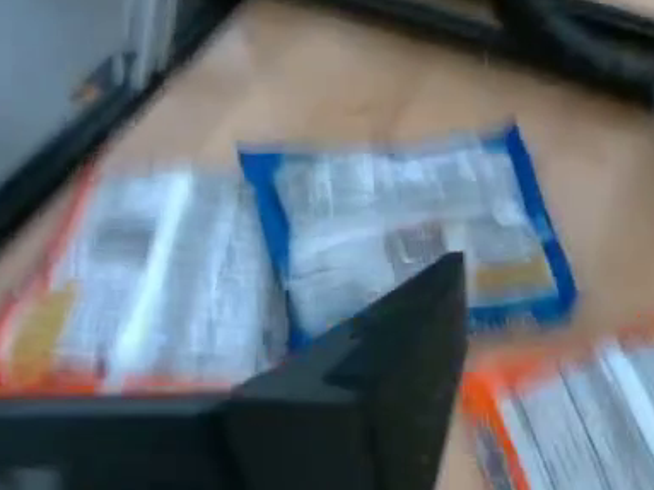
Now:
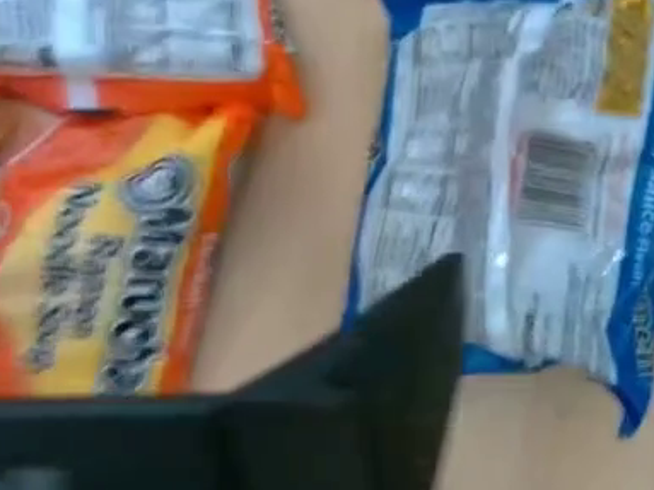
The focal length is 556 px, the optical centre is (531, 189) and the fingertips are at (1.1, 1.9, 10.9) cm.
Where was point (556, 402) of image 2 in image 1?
out of view
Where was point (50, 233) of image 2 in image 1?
out of view
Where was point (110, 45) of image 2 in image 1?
[159, 362]
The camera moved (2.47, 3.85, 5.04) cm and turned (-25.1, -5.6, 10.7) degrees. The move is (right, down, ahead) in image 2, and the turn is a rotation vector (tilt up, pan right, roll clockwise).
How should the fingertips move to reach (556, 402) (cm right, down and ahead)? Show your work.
Match in image 1: out of view, so can't triangulate
Depth: about 20.1 cm
Right of the camera = (x - centre x) * depth / focal length = (556 - 531) * 20.1 / 556 = 0.9 cm
Down from the camera = (y - centre y) * depth / focal length = (402 - 189) * 20.1 / 556 = 7.7 cm
From the fingertips = (right, down, depth) - fingertips = (0.9, 7.7, 20.1) - (1.1, 1.9, 10.9) = (-0.2, 5.8, 9.2) cm
Between the fingers? no
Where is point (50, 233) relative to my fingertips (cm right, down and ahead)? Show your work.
Match in image 1: out of view, so can't triangulate
Depth: about 17.6 cm
Right of the camera: about -15.5 cm
Down from the camera: about 1.4 cm
From the fingertips = (right, down, depth) - fingertips = (-15.5, 1.4, 17.6) - (1.1, 1.9, 10.9) = (-16.6, -0.5, 6.7) cm
Between the fingers? no
